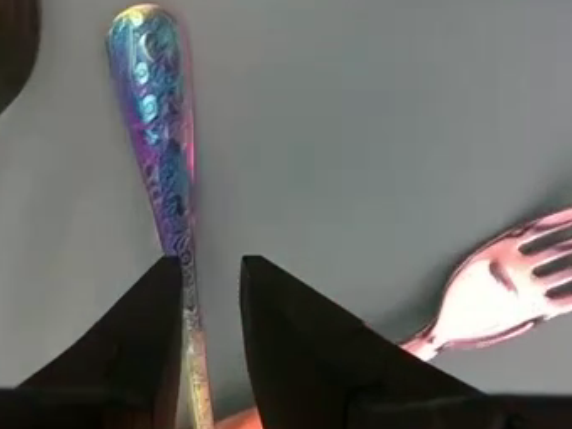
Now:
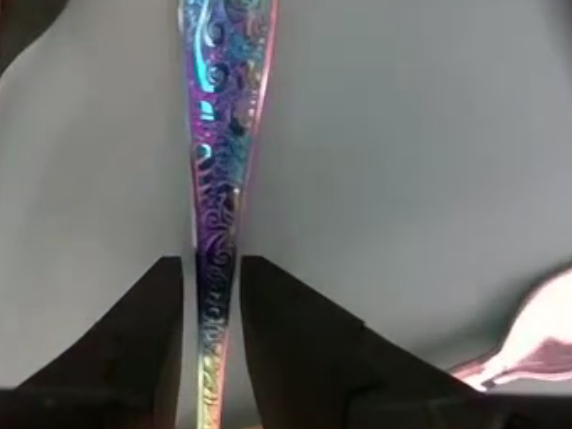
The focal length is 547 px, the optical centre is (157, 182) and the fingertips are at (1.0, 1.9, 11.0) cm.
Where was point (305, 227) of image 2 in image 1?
[255, 229]
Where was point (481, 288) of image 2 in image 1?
[410, 268]
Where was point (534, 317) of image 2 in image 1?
[460, 290]
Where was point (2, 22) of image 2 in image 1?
out of view
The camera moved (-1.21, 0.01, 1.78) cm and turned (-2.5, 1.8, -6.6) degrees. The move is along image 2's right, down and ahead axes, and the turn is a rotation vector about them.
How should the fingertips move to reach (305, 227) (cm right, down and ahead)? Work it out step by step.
Same point in image 1: (255, 229)
Lens distortion: small
Corrected for the turn = (255, 229) rotated by (2.5, -1.8, 6.6) degrees = (232, 215)
Parallax in x = 232 − 305 = -73 px
Pixels from centre = 232 − 157 = 75 px
Depth = (focal length × move right − pixels from centre × move ahead) ÷ parallax = (547 × (-1.21) − 75 × 1.78) ÷ (-73) = (-661.87 − 133.5) ÷ (-73) = -795.37 ÷ (-73) = 10.9 cm
Right of the camera = (x − centre x) × depth ÷ focal length = (305 − 157) × 10.9 ÷ 547 = 2.9 cm
Down from the camera = (y − centre y) × depth ÷ focal length = (227 − 182) × 10.9 ÷ 547 = 0.9 cm
Offset = (right, down, depth) − fingertips = (2.9, 0.9, 10.9) − (1.0, 1.9, 11.0) = (1.9, -1.0, -0.1) cm
Between the fingers? yes
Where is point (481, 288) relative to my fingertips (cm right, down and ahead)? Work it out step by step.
Same point in image 1: (410, 268)
Lens distortion: small
Corrected for the turn = (410, 268) rotated by (2.5, -1.8, 6.6) degrees = (378, 270)
Parallax in x = 378 − 481 = -103 px
Pixels from centre = 378 − 157 = 221 px
Depth = (focal length × move right − pixels from centre × move ahead) ÷ parallax = (547 × (-1.21) − 221 × 1.78) ÷ (-103) = (-661.87 − 393.38) ÷ (-103) = -1055.25 ÷ (-103) = 10.2 cm
Right of the camera = (x − centre x) × depth ÷ focal length = (481 − 157) × 10.2 ÷ 547 = 6.0 cm
Down from the camera = (y − centre y) × depth ÷ focal length = (288 − 182) × 10.2 ÷ 547 = 2.0 cm
Offset = (right, down, depth) − fingertips = (6.0, 2.0, 10.2) − (1.0, 1.9, 11.0) = (5.0, 0.1, -0.8) cm
Between the fingers? no
